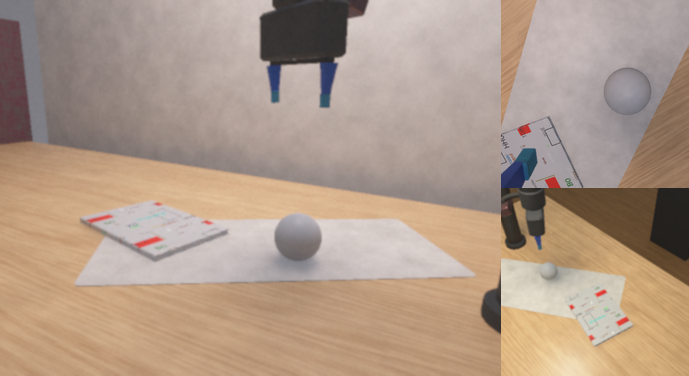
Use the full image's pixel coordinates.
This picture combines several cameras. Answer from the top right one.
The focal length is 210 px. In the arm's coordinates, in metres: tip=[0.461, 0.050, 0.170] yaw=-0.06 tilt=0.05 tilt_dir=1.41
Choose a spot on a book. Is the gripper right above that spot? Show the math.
Book: at (504, 151)
Where the gripper would land: (611, 95)
Offset right in the image ≈ -0.178 m
Offset up in the image ≈ -0.108 m
Image right, in the arm's axes = (cos(yaw), sin(yaw)) = (cos(-0.06), sin(-0.06)) = (0.998, -0.060)
Image up, in the arm's axes = (-sin(yaw), cos(yaw)) = (0.060, 0.998)
Move = offset right × image right + offset up × image up = -0.178 × (0.998, -0.060) + (-0.108) × (0.060, 0.998) = (-0.184, -0.097) m
New position = tip + move = (0.461, 0.050) + (-0.184, -0.097) = (0.277, -0.047) m
Length of the move = √((-0.184)² + (-0.097)²) = 0.208 m
Lined up (within 0.02 m)? 0.208 ≥ 0.02, so no
